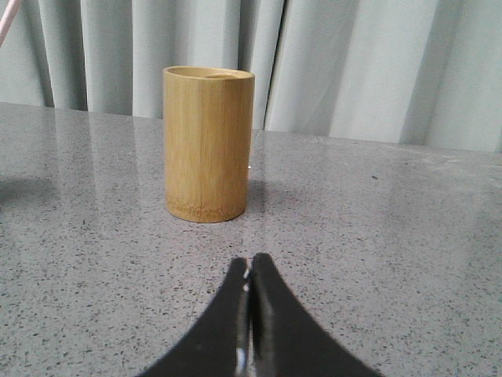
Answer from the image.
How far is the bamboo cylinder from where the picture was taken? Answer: Approx. 30.8cm.
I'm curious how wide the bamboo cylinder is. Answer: Approx. 7.6cm.
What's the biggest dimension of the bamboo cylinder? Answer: Approx. 14.5cm.
